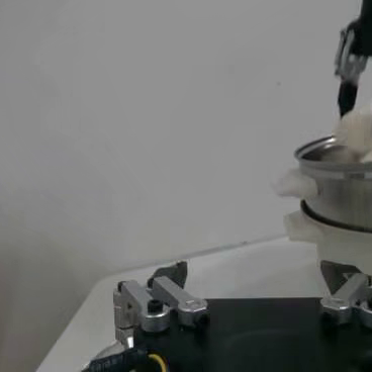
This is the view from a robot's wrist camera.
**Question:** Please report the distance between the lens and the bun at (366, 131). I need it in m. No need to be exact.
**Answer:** 0.36

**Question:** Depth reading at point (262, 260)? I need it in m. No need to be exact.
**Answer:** 0.63

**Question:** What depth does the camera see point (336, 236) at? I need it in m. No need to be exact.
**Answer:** 0.34

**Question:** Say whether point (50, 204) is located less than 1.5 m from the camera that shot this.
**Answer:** yep

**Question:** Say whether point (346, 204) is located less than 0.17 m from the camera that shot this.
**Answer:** nope

